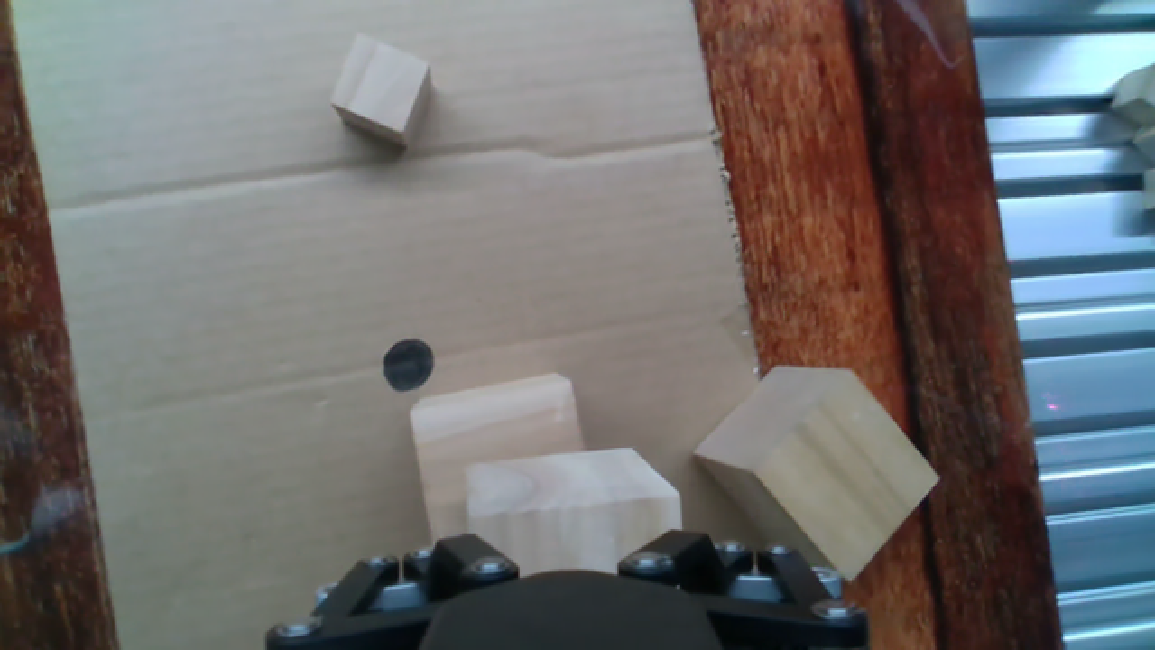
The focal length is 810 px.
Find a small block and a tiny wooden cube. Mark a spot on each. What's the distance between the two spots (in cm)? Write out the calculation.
Small block: pixel (383, 91), depth ≈ 32.3 cm
Tiny wooden cube: pixel (823, 472), depth ≈ 31.7 cm
Offset across the image ≈ 22.8 cm
Depth offset = 32.3 - 31.7 = 0.6 cm
Straight-line distance = sqrt(offset across the image^2 + depth offset^2) = sqrt(22.8^2 + 0.6^2) = 22.8 cm
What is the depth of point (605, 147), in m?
0.367
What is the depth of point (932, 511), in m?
0.392
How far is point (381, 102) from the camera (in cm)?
32.3
